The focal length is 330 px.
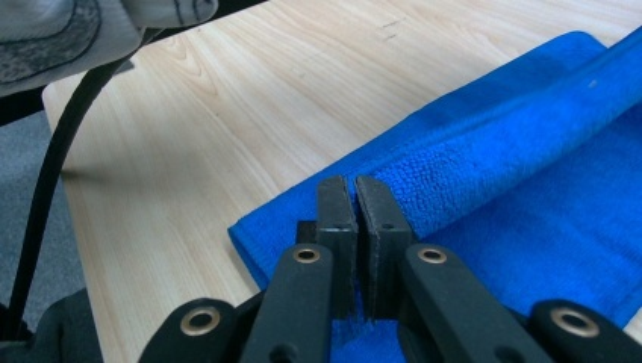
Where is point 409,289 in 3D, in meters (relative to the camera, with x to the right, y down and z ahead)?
(0.018, 0.022, 0.065)

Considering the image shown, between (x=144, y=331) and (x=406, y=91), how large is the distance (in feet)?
0.772

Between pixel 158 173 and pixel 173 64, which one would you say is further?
pixel 173 64

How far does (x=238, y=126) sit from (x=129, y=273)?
12.5cm

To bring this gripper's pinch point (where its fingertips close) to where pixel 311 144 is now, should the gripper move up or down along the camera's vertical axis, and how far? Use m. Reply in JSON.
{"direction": "up", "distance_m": 0.032}

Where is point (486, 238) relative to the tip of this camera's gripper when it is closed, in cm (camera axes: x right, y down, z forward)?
(7.6, 2.3, 5.5)

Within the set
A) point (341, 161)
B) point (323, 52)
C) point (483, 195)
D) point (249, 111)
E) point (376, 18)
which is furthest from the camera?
point (376, 18)

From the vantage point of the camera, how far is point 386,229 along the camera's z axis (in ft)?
0.255

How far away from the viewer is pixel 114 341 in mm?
158

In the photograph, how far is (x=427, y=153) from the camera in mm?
130

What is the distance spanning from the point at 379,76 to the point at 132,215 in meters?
0.213

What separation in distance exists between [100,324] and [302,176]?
0.134 meters

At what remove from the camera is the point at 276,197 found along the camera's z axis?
192 millimetres

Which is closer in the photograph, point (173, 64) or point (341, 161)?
point (341, 161)

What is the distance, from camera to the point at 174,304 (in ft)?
0.545

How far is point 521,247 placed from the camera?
0.164 m

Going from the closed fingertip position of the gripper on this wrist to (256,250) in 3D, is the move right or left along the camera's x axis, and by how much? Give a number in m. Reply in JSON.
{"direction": "left", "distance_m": 0.041}

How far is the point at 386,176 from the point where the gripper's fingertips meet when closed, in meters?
0.023

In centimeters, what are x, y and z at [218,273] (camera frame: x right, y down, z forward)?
(-5.4, 4.9, 17.5)

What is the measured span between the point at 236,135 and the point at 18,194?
1206mm

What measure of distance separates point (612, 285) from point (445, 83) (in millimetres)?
174

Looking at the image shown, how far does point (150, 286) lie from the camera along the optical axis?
6.85 inches

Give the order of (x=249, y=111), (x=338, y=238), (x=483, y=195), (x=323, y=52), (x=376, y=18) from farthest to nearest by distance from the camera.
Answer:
(x=376, y=18), (x=323, y=52), (x=249, y=111), (x=483, y=195), (x=338, y=238)

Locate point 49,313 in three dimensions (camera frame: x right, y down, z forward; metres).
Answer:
(-0.225, 0.111, 0.272)

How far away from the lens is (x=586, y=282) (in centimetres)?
14.6

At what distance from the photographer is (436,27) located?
322 millimetres

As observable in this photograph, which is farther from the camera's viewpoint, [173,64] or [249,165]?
[173,64]
